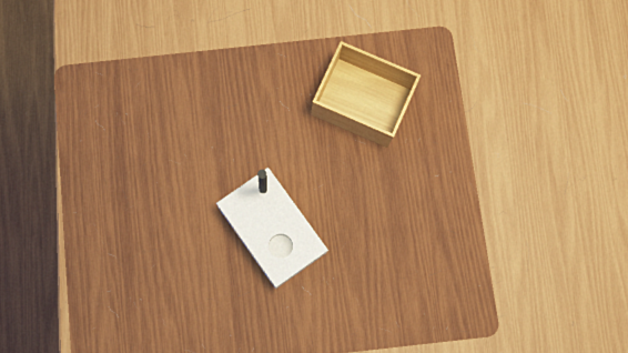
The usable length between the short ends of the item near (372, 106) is 6 centimeters.
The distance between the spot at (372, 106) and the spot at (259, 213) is 13 centimeters.
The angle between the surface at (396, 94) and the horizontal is 0 degrees.
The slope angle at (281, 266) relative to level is 0 degrees.
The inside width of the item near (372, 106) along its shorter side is 5 centimeters.
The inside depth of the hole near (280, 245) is 1 centimeter.
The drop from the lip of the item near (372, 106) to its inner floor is 3 centimeters.
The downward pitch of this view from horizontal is 77 degrees.
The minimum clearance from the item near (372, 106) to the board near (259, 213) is 6 centimeters.
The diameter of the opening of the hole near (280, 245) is 2 centimeters.
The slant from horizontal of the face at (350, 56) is 90 degrees.
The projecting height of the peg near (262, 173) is 6 centimeters.
